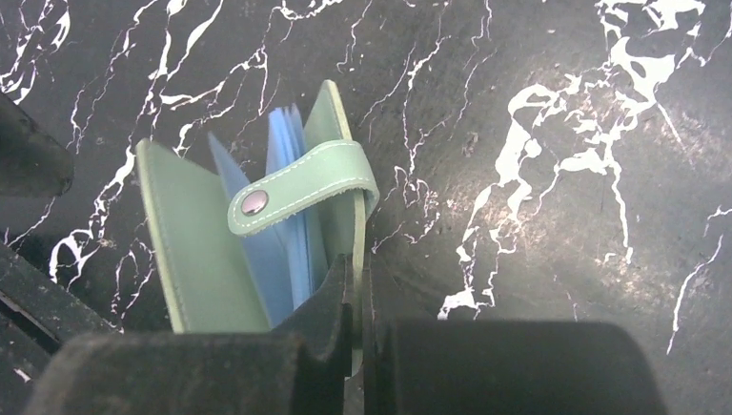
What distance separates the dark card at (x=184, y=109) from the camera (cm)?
I'd need a view that shows the dark card, and this one doesn't.

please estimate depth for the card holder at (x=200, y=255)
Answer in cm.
14 centimetres

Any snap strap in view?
yes

